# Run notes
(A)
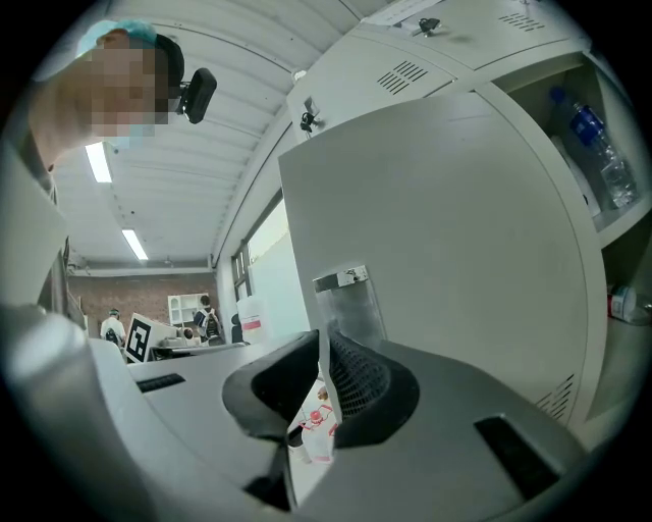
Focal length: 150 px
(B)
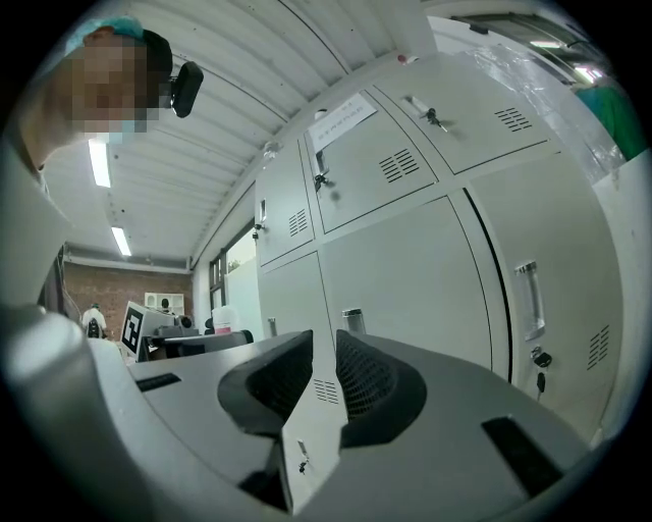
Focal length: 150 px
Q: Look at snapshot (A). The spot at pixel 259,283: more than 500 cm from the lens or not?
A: Nope
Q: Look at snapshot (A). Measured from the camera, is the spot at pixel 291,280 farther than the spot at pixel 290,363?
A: Yep
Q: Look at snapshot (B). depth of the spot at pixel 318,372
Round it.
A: Around 33 cm
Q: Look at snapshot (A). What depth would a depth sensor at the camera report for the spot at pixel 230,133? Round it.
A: Around 119 cm
